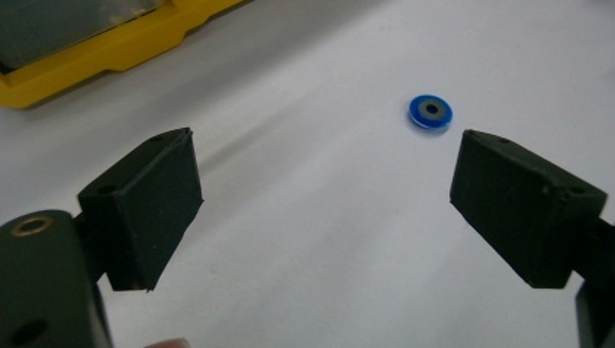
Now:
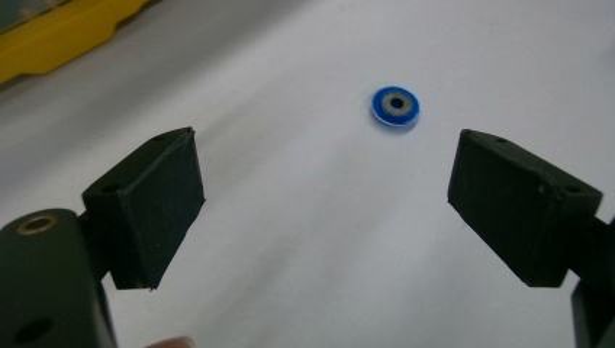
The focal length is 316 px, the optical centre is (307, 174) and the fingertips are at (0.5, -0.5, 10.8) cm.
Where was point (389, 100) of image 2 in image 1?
[424, 106]
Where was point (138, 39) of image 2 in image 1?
[203, 46]
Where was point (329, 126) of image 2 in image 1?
[371, 127]
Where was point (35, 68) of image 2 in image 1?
[116, 66]
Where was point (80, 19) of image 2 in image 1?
[159, 26]
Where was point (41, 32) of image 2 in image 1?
[126, 36]
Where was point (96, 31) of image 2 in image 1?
[169, 37]
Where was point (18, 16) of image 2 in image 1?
[109, 22]
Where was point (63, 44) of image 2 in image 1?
[141, 46]
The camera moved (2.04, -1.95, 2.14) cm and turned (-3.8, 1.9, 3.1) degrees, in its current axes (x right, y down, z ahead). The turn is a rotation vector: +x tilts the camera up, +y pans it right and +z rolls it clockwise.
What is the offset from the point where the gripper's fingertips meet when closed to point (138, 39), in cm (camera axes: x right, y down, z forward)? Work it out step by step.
Match in image 1: (203, 46)
Lens distortion: small
Corrected for the turn = (203, 46) rotated by (3.8, -1.9, -3.1) degrees = (180, 26)
Disparity in x = 180 - 138 = 42 px
Pixels from centre = 180 - 307 = -127 px
Depth = (focal length × move right - pixels from centre × move ahead) / disparity = (316 × 2.04 - (-127) × 2.14) / 42 = (644.64 - (-271.78)) / 42 = 916.42 / 42 = 21.8 cm
Right of the camera ≈ -11.8 cm
Down from the camera ≈ -9.4 cm
Offset = (right, down, depth) - fingertips = (-11.8, -9.4, 21.8) - (0.5, -0.5, 10.8) = (-12.3, -8.9, 11.0) cm
Would the fingertips close on that exact spot? no
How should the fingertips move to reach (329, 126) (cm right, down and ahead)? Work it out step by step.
Match in image 1: (371, 127)
Lens distortion: small
Corrected for the turn = (371, 127) rotated by (3.8, -1.9, -3.1) degrees = (358, 103)
Disparity in x = 358 - 329 = 29 px
Pixels from centre = 358 - 307 = 51 px
Depth = (focal length × move right - pixels from centre × move ahead) / disparity = (316 × 2.04 - 51 × 2.14) / 29 = (644.64 - 109.14) / 29 = 535.5 / 29 = 18.5 cm
Right of the camera = (x - centre x) × depth / focal length = (329 - 307) × 18.5 / 316 = 1.3 cm
Down from the camera = (y - centre y) × depth / focal length = (126 - 174) × 18.5 / 316 = -2.8 cm
Offset = (right, down, depth) - fingertips = (1.3, -2.8, 18.5) - (0.5, -0.5, 10.8) = (0.8, -2.3, 7.7) cm
Would the fingertips close on that exact spot? no
